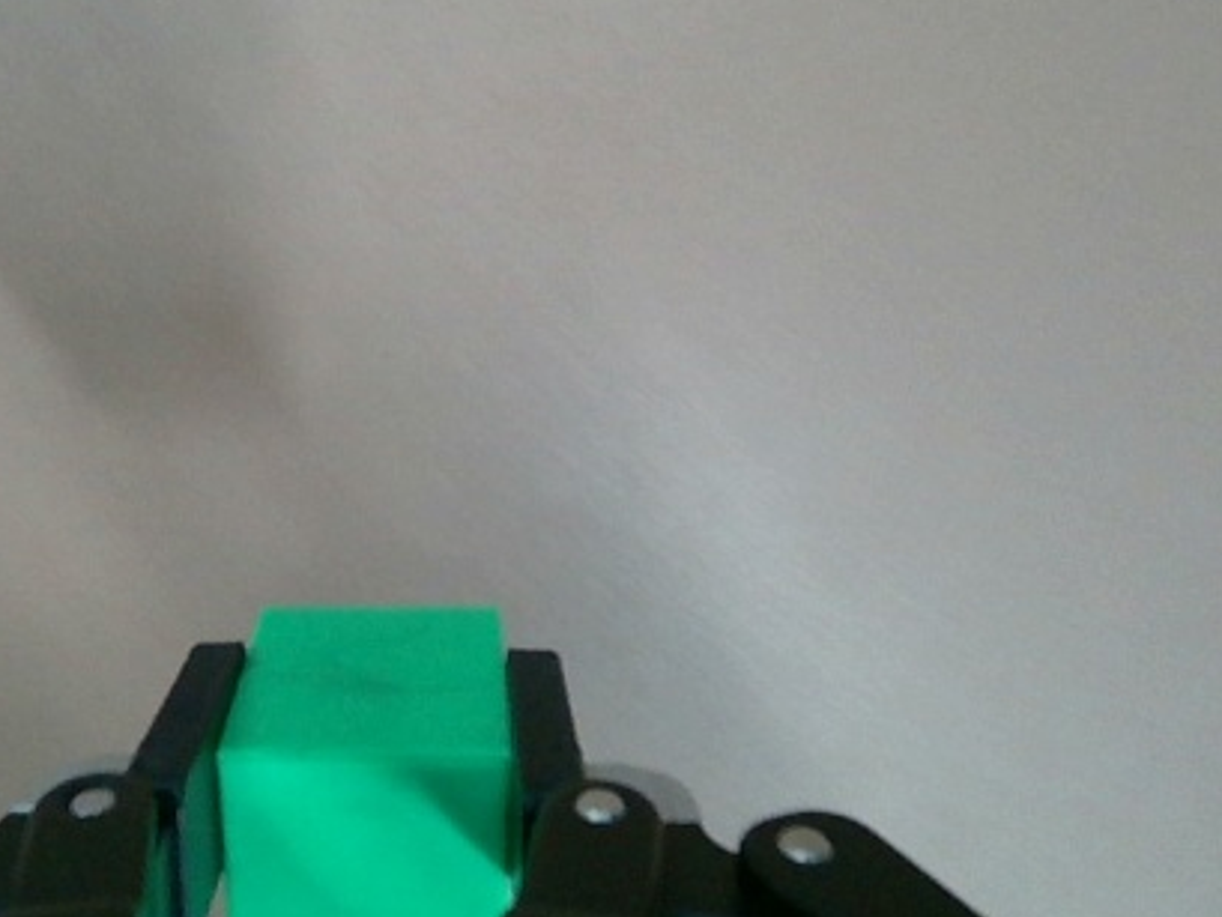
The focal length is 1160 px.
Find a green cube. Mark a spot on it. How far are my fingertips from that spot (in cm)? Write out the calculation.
Where the fingertips would meet: pixel (375, 764), depth ≈ 16.4 cm
Green cube: pixel (368, 837), depth ≈ 12.6 cm
Forward = object depth - fingertip depth = 12.6 - 16.4 = -3.8 cm
Right of the fingertips ≈ 0.2 cm
Down from the fingertips ≈ -0.7 cm
Total distance = √(forward² + right² + down²) = √((-3.8)² + 0.2² + (-0.7)²) = 3.9 cm
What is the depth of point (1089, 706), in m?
0.28
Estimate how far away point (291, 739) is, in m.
0.13
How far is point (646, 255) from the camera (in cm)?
24.4
